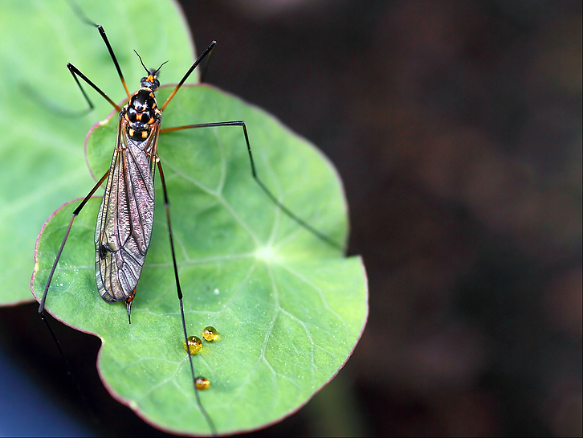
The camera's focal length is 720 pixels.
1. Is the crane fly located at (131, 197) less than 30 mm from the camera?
no
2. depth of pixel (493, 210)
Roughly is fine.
82 mm
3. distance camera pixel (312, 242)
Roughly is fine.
65 mm
